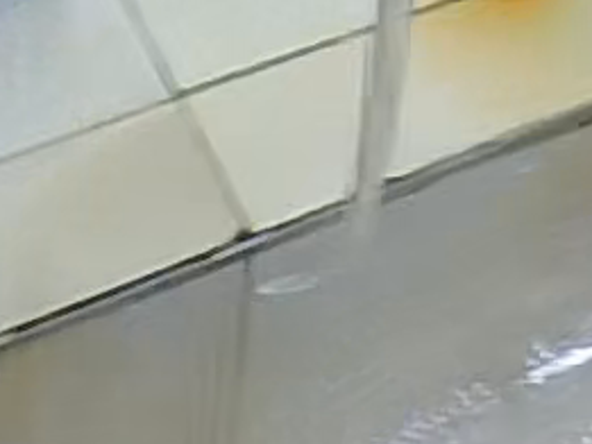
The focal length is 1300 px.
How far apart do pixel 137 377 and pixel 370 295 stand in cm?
16.3

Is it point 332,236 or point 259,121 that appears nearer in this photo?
point 259,121

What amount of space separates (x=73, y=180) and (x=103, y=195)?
16 millimetres

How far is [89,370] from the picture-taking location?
0.825 metres

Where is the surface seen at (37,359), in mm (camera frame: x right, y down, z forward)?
(-160, 85, 806)

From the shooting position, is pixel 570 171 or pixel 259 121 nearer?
pixel 259 121

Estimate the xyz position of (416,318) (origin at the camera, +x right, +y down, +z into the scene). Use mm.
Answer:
(80, 64, 877)

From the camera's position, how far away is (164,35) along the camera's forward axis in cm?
68.9

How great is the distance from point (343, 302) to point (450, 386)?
0.090 meters

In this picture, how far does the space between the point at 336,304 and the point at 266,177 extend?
0.301 m

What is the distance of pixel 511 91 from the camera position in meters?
0.930

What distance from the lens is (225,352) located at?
0.860m

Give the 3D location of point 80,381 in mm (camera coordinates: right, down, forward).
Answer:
(-136, 100, 822)

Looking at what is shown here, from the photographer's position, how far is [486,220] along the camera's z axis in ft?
2.850

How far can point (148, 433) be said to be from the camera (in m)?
0.845

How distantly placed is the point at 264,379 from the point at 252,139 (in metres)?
0.312

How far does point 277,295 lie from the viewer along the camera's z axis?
2.846 ft

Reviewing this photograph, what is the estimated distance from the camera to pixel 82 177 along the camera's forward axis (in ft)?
1.968

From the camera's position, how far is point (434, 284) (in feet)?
2.875

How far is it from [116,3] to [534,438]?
1.383ft
